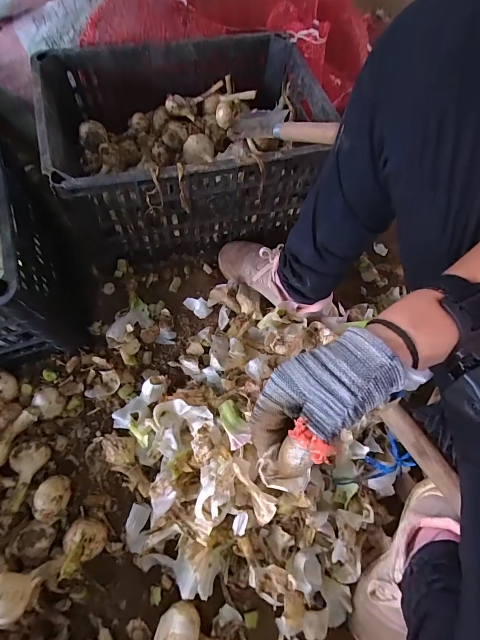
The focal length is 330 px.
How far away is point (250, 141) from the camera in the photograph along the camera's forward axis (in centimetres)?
57.5

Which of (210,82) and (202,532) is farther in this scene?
(210,82)

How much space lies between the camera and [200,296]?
2.041 feet

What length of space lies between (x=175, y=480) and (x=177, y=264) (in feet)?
1.20

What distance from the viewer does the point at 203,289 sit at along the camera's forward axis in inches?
25.00

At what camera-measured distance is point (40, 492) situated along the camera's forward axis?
43.5 centimetres

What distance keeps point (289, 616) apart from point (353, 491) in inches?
6.79

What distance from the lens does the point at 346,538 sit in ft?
1.48

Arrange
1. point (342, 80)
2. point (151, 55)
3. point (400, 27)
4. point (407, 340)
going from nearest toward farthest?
point (407, 340)
point (400, 27)
point (151, 55)
point (342, 80)

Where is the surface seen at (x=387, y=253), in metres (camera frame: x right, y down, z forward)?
(0.311, -0.140, 0.702)

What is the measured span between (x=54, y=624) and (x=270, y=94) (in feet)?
2.84

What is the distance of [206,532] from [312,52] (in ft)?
2.41

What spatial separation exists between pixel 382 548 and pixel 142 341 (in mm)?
490

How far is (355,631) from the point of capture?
0.45 m

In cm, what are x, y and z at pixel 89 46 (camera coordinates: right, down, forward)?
(-23.4, -42.5, 51.6)

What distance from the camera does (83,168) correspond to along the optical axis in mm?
598

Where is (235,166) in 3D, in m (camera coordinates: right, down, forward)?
(-0.005, -0.207, 0.450)

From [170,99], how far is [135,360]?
43.9 cm

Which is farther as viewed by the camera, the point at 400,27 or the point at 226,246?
the point at 226,246

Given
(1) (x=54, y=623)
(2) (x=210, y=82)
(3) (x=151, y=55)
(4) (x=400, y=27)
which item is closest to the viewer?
(4) (x=400, y=27)

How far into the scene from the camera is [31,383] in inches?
19.63

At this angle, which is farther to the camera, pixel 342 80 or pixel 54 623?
pixel 342 80

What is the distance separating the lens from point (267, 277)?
568 millimetres
